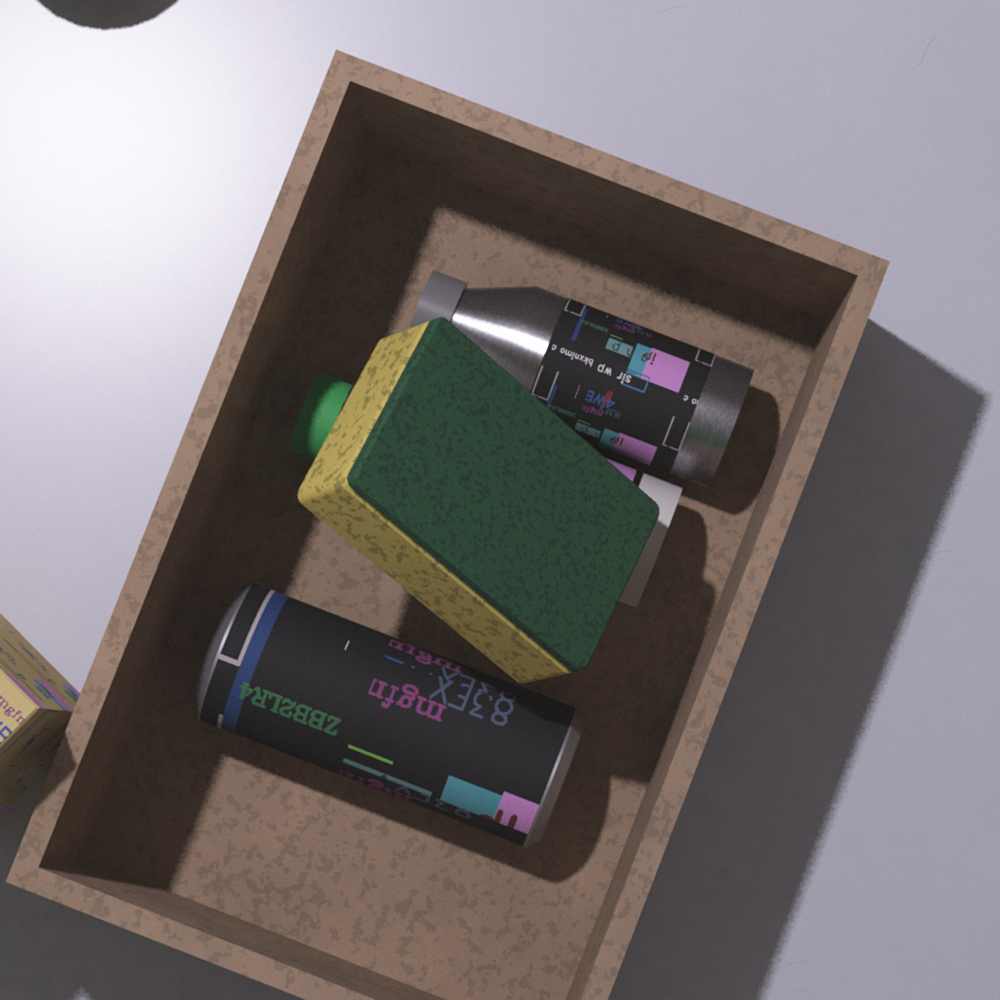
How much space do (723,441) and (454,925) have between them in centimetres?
20.3

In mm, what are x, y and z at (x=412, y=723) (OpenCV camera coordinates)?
(-31, 79, 1189)

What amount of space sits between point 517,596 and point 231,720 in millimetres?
133

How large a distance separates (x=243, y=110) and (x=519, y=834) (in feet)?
0.952

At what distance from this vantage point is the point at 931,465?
1252 mm

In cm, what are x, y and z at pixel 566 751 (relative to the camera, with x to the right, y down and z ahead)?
(2.3, 8.9, 119.2)

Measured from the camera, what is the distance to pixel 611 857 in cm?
123.8

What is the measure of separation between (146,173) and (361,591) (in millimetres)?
176

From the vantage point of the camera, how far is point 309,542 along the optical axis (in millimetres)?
1247

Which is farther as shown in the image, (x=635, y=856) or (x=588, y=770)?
(x=588, y=770)

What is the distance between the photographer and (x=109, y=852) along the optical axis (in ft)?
4.064

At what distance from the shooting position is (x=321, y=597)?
4.087 feet

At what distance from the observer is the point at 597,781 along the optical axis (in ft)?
4.069

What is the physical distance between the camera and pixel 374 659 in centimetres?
119.6

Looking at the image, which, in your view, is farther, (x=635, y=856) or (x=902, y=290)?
(x=902, y=290)

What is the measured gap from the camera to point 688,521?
1247 mm

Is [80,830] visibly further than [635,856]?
Yes
